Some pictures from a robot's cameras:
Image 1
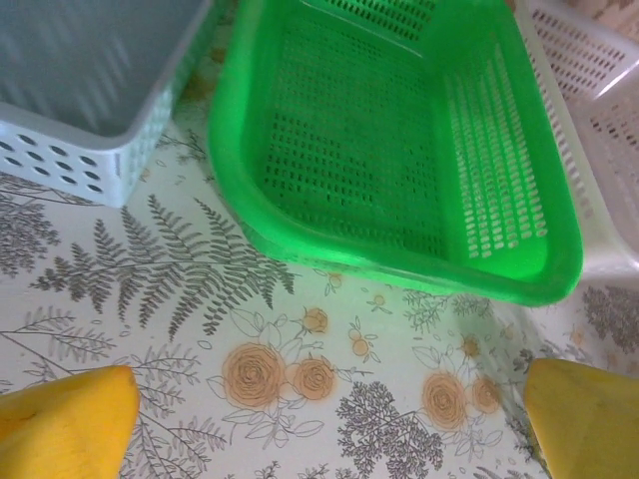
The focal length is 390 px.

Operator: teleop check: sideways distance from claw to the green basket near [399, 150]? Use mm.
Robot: Right by 73mm
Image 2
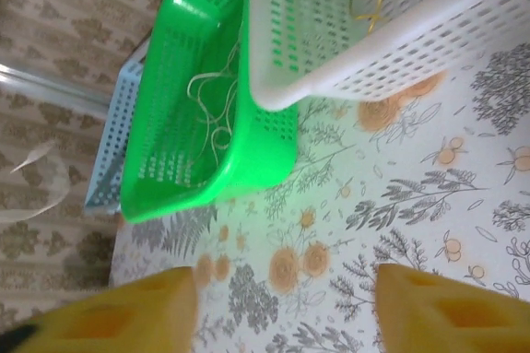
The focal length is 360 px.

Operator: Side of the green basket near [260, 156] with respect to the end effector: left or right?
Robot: Left
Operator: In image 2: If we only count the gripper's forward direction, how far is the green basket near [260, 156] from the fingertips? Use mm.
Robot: 212mm
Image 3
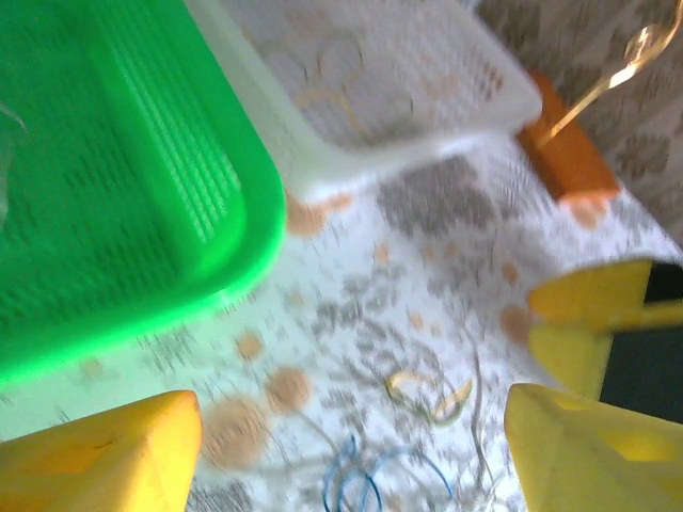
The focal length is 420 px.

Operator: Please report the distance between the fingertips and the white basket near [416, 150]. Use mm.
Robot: 208mm
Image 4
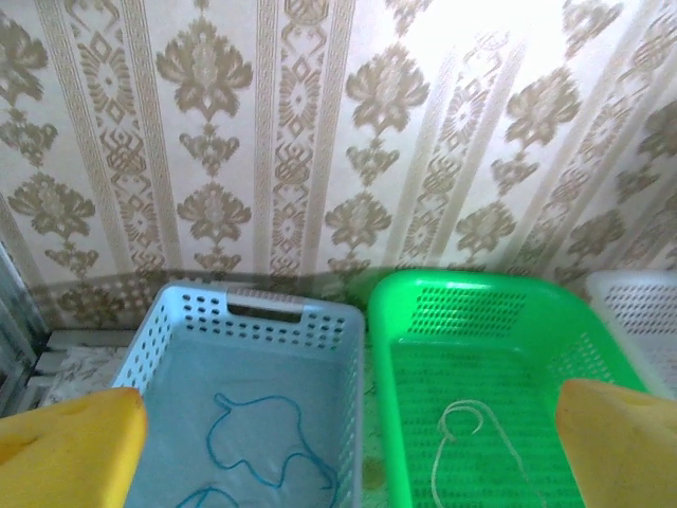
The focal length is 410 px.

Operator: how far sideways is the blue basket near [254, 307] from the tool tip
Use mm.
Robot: Left by 95mm
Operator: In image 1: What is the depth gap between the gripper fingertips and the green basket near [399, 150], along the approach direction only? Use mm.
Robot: 316mm
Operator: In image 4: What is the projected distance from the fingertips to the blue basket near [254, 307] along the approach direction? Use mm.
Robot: 296mm
